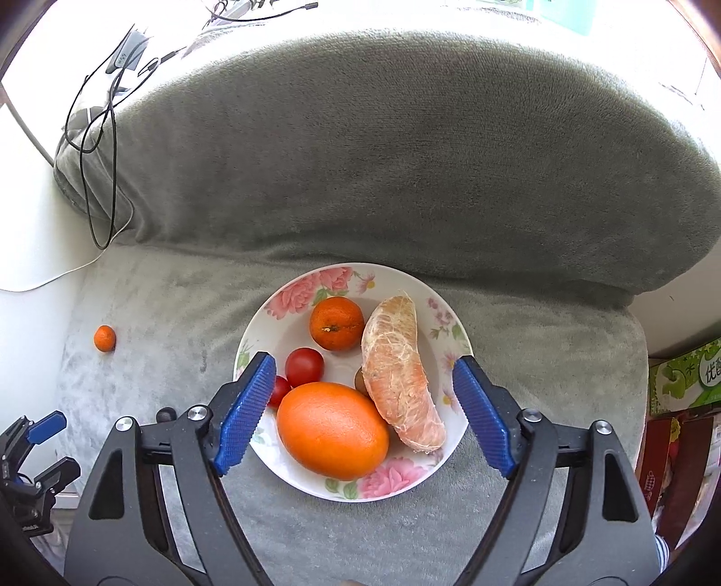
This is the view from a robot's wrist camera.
Operator: Of the small mandarin @ (337, 322) and the peeled pomelo segment @ (397, 374), which has the smaller depth?
1: the peeled pomelo segment
2: the small mandarin
Robot: 1
Operator: Of point (372, 325) and the flowered plate @ (392, 272), which has the smaller depth?
1: the flowered plate @ (392, 272)
2: point (372, 325)
Robot: 2
Operator: Of point (314, 277) and point (293, 253), which has the smaller depth?
1: point (314, 277)
2: point (293, 253)
Robot: 1
Operator: Of point (188, 194) and point (202, 430), which has the smaller depth?
1: point (202, 430)
2: point (188, 194)
Robot: 1
